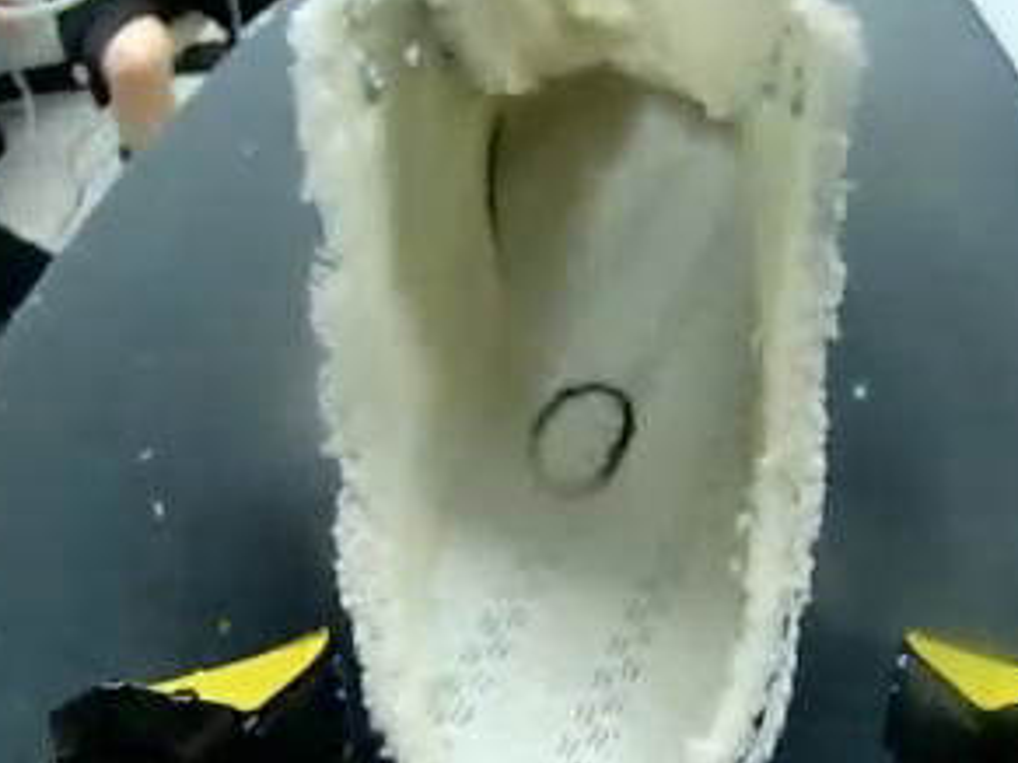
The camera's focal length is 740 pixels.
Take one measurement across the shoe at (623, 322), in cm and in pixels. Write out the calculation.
True size ≈ 7.9 cm
Edge pixels: (313, 322), (837, 322)
Apparent size = 837 - 313 = 524 px
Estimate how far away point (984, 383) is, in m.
0.191
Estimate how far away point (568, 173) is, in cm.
21.9
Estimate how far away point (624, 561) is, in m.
0.143
